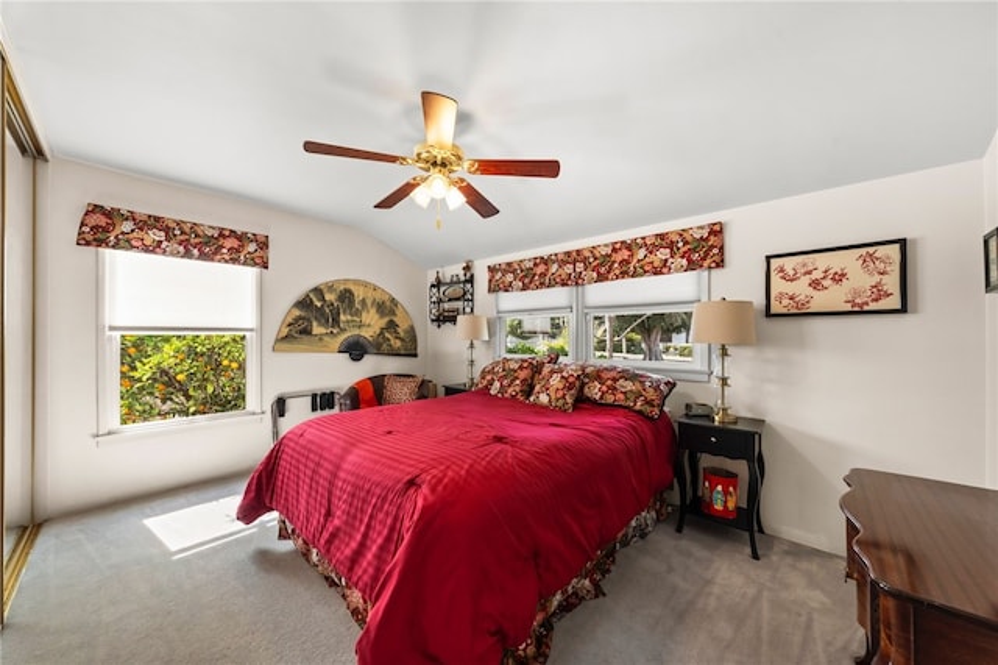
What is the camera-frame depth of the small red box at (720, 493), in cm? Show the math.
Edges: (720, 467), (720, 518)
Real size across the view ≈ 32.7 cm
Size in pixels = 518 - 467 = 51 px
Focal length ≈ 390 px
Distance from the camera = focal length · real size / size in pixels = 390 · 32.7 / 51 = 250.1 cm
